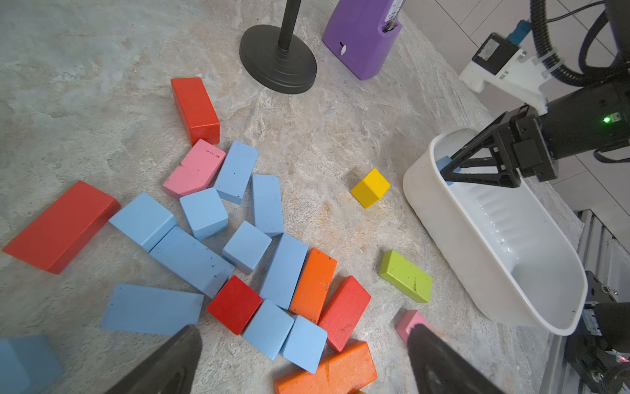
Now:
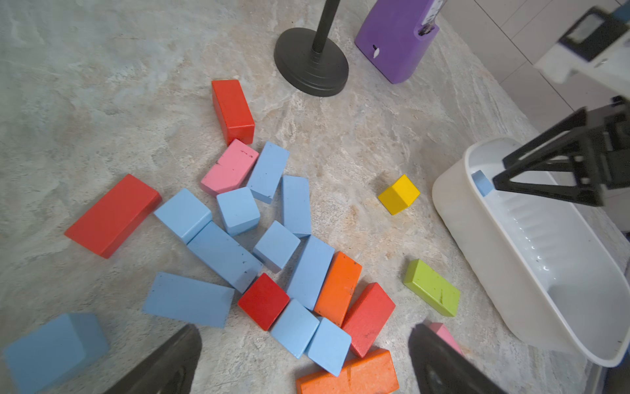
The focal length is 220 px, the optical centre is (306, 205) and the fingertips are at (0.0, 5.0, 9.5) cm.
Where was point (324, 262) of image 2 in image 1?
[297, 260]
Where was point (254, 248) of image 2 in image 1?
[223, 251]
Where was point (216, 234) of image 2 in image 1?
[182, 239]
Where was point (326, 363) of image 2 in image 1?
[302, 362]
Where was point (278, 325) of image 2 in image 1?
[251, 328]
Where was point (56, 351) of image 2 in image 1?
out of view
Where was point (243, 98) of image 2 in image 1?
[206, 96]
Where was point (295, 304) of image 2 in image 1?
[268, 304]
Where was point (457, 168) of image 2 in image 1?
[423, 159]
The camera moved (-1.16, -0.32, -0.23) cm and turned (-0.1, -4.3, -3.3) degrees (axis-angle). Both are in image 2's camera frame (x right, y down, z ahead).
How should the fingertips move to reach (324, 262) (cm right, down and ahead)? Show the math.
Match in image 1: (297, 260)
Lens distortion: small, but non-square pixels can throw off triangulation
Depth by eye ~ 20.5 cm
Right of the camera ~ 1.7 cm
Down from the camera ~ 4.9 cm
Offset = (right, down, depth) - fingertips = (1.7, 4.9, 20.5) - (0.0, 5.0, 9.5) = (1.7, -0.1, 11.0) cm
Between the fingers? no
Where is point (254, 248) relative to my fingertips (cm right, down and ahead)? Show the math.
Match in image 1: (223, 251)
Lens distortion: small
Corrected for the turn = (223, 251) rotated by (0.1, 4.3, 3.3) degrees = (239, 245)
Parallax in x = 239 - 254 = -15 px
Pixels from centre = 239 - 306 = -67 px
Depth = (focal length * move right - pixels from centre * move ahead) / parallax = (220 * (-1.16) - (-67) * (-0.23)) / (-15) = (-255.2 - 15.41) / (-15) = -270.61 / (-15) = 18.0 cm
Right of the camera ~ -4.2 cm
Down from the camera ~ 3.3 cm
Offset = (right, down, depth) - fingertips = (-4.2, 3.3, 18.0) - (0.0, 5.0, 9.5) = (-4.2, -1.7, 8.5) cm
Between the fingers? no
